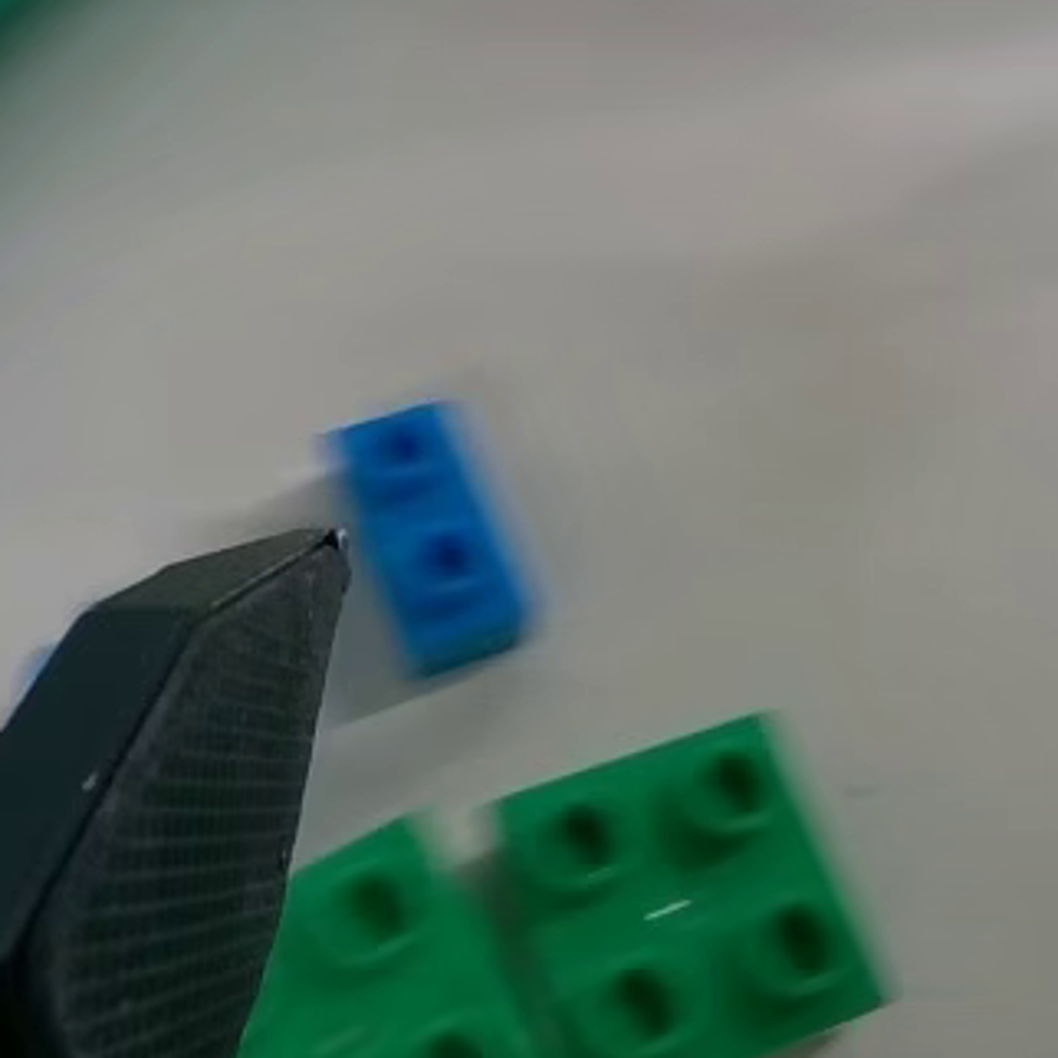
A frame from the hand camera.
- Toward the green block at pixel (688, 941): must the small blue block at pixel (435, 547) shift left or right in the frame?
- Right.
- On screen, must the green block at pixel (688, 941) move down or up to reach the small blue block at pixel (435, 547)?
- Up.
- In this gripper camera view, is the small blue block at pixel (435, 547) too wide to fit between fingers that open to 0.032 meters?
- No.
